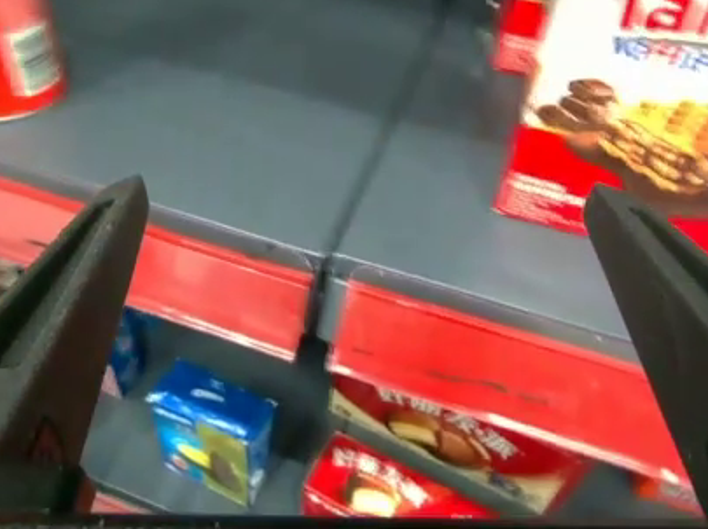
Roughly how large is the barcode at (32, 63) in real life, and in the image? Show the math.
Real size: about 3.2 cm
Edges: (23, 30), (40, 91)
Apparent size = sqrt((40 - 23)^2 + (91 - 30)^2) = 63 px
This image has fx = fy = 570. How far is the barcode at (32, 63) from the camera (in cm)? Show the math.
Depth = focal length * real size / apparent size = 570 * 3.2 / 63 = 29.0 cm
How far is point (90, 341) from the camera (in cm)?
9.2
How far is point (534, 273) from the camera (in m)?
0.25
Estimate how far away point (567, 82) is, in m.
0.23
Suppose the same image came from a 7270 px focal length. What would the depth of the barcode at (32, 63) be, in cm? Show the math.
Depth = focal length * real size / apparent size = 7270 * 3.2 / 63 = 369.3 cm
